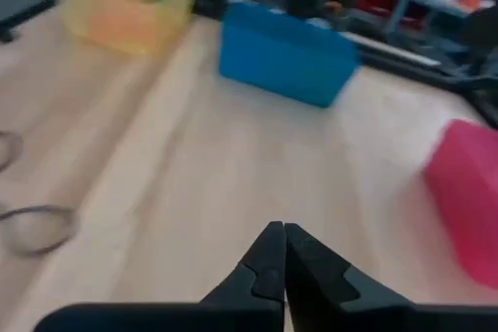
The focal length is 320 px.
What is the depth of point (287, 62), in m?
0.41
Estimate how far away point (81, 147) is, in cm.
27.2
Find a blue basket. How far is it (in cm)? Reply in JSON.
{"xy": [286, 55], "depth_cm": 40.0}
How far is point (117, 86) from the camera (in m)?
0.35
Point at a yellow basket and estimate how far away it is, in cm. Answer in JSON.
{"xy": [135, 26], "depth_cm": 38.6}
